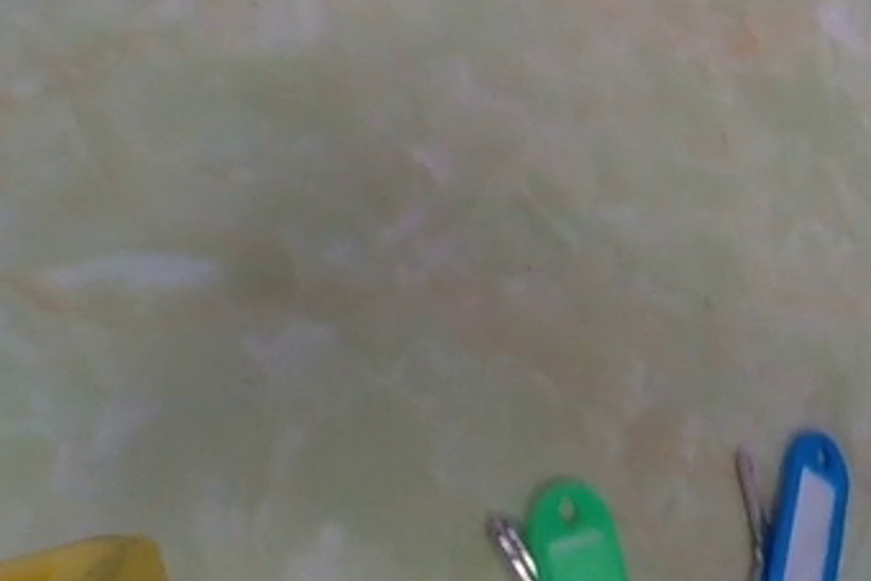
Query: Measuring each object's horizontal distance from the right edge of the image, which is farther, the blue tag at (810, 508) or the green tag at (572, 533)?
Result: the green tag
Query: In a Ken Burns effect going from the blue tag at (810, 508) to the green tag at (572, 533), does the view drift left or right?
Result: left
